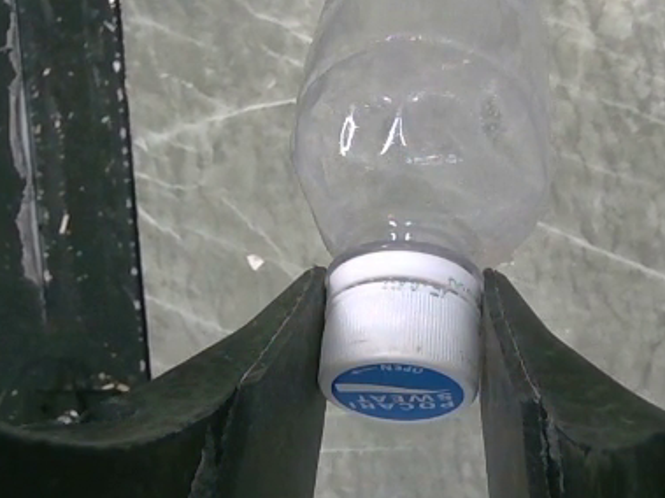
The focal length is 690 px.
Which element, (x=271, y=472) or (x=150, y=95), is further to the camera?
(x=150, y=95)

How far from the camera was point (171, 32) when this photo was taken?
1.315ft

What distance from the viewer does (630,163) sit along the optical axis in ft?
1.120

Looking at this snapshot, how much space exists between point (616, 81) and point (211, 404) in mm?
318

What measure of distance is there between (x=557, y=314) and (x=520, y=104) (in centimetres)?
24.0

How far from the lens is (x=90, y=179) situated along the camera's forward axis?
43.2 cm

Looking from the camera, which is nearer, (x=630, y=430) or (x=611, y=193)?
(x=630, y=430)

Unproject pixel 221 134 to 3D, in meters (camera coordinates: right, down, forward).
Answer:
(-0.062, -0.066, 0.404)

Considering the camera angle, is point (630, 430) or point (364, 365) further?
point (364, 365)

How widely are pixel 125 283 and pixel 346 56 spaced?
1.046 ft

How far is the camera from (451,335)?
12.0 cm

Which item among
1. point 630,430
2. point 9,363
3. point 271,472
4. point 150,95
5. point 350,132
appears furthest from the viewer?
point 9,363

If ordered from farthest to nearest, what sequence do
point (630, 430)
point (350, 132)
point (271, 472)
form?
point (350, 132), point (271, 472), point (630, 430)

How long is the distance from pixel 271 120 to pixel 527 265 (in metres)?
0.164

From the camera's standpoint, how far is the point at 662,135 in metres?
0.334

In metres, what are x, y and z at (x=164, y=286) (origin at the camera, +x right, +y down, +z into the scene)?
(-0.099, 0.022, 0.433)

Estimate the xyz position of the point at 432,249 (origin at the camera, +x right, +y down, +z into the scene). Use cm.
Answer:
(1.9, 0.0, 12.8)

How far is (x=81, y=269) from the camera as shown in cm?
44.5

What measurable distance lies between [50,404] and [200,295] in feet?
0.404

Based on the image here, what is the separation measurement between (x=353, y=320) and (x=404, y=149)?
0.135 ft

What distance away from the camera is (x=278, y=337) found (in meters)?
0.107

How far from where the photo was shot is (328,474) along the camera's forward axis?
1.397 ft

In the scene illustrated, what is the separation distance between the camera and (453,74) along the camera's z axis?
5.78 inches
